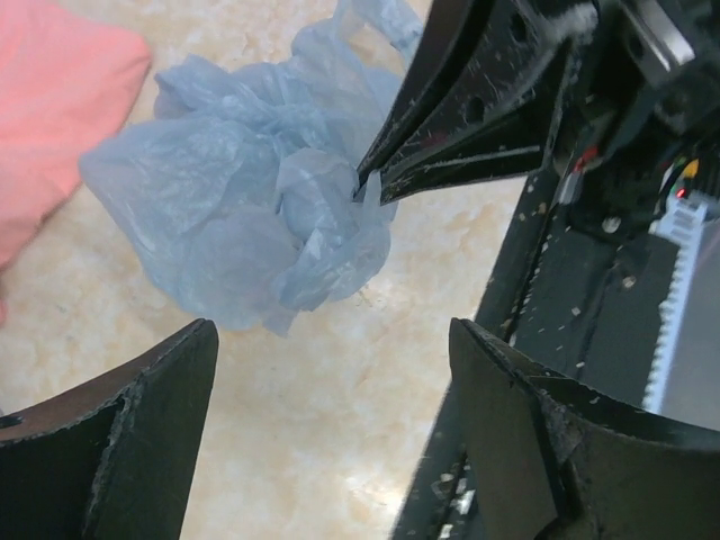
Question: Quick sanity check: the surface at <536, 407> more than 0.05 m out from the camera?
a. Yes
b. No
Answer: a.

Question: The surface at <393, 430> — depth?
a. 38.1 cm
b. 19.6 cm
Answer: a.

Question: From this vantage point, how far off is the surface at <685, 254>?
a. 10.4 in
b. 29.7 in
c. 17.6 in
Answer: c.

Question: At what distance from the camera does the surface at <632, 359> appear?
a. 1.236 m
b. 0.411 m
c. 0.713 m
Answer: b.

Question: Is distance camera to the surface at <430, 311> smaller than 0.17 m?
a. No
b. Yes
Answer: a.

